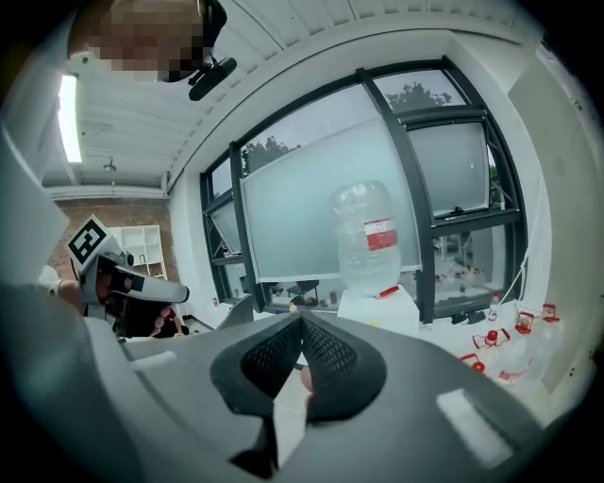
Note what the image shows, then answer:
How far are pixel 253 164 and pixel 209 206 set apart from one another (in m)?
0.973

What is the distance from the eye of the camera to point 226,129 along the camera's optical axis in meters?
1.330

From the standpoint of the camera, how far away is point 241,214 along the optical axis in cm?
157.2

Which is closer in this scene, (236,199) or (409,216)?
(409,216)

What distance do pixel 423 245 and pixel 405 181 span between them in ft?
1.537

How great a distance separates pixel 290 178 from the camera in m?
1.281

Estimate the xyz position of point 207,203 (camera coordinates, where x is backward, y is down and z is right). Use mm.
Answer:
(-1996, -605, -1517)

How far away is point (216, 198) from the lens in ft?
5.832

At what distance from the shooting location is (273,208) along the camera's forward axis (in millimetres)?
1406

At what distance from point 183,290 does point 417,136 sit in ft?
4.787

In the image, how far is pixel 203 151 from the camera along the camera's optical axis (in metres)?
1.552

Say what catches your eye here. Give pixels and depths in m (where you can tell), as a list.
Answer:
- big clear bottle (365,237)
- dispenser (377,307): 0.461 m

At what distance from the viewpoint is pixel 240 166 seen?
1.599m

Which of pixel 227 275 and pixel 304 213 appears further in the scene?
pixel 227 275

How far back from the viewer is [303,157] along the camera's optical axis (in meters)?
1.196

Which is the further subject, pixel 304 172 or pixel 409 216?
pixel 304 172

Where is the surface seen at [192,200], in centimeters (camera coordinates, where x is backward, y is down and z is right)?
(-184.1, -62.7, -168.1)

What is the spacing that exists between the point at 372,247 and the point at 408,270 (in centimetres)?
73.0
